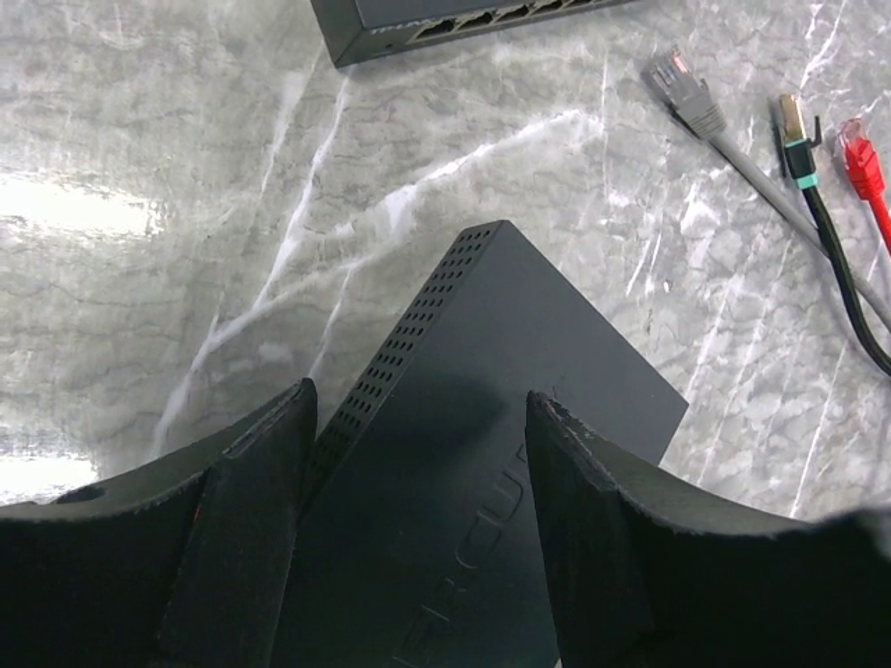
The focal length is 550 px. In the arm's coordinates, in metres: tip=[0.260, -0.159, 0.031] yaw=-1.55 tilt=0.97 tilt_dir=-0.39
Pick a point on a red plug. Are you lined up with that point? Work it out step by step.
Red plug: pixel (861, 159)
Spot straight below the gripper: (421, 402)
Error right in the image ~ 0.242 m
Error up in the image ~ 0.106 m
Image right, in the arm's axes = (cos(yaw), sin(yaw)) = (cos(-1.55), sin(-1.55)) = (0.021, -1.000)
Image up, in the arm's axes = (-sin(yaw), cos(yaw)) = (1.000, 0.021)
Move = error right * image right + error up * image up = 0.242 * (0.021, -1.000) + 0.106 * (1.000, 0.021) = (0.111, -0.240) m
Goal = tip + move = (0.260, -0.159) + (0.111, -0.240) = (0.371, -0.399) m
Length of the move = sqrt(0.111**2 + (-0.240)**2) = 0.264 m
Lined up (within 0.02 m)? 0.264 >= 0.02, so no
